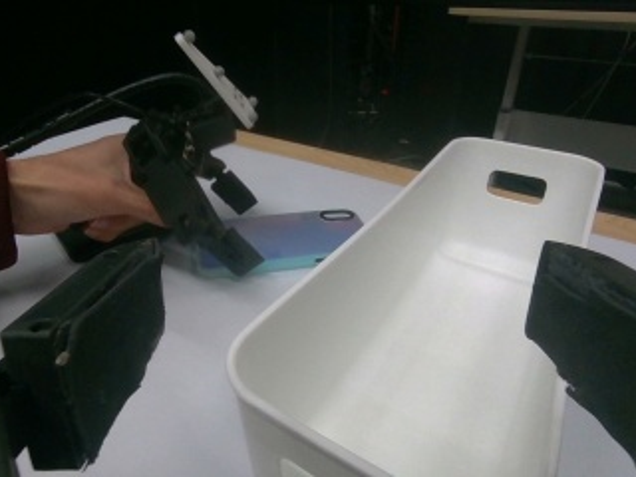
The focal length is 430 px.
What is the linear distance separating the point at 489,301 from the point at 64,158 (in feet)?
1.034

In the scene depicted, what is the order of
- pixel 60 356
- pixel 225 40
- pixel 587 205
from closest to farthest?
pixel 60 356 < pixel 587 205 < pixel 225 40

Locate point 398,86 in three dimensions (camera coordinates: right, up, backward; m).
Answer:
(0.395, 0.751, -2.143)

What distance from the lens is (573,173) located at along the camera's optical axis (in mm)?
301

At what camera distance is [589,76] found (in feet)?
5.204

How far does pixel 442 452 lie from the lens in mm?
214

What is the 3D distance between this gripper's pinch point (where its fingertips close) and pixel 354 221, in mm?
282

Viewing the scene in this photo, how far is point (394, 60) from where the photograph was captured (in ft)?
6.808

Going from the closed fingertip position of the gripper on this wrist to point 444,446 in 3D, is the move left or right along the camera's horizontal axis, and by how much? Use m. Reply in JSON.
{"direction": "right", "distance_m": 0.058}

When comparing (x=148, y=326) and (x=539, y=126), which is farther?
(x=539, y=126)

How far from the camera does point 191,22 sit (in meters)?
1.507

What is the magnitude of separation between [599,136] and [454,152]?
1495mm

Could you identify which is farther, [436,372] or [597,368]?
[436,372]

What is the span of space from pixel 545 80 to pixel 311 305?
5.947 ft

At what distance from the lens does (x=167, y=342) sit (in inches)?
10.83

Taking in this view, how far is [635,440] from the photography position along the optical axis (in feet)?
0.236

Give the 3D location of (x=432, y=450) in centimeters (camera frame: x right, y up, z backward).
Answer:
(5.6, -10.5, -21.5)

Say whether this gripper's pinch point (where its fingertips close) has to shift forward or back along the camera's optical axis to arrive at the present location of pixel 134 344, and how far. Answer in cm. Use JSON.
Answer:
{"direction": "back", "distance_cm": 3.3}

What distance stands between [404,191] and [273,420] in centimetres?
16.0

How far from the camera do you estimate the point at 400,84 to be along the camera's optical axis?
7.001 ft

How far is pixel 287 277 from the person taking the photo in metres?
0.337

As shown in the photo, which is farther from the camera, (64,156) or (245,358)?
(64,156)

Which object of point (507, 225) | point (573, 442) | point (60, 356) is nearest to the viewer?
point (60, 356)

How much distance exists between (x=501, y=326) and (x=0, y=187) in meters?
0.336

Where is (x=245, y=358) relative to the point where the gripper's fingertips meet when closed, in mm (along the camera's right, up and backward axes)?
(-30, -35, -36)

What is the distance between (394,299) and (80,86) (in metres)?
1.299

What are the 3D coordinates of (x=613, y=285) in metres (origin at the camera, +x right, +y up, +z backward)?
(0.052, -0.008, -0.077)
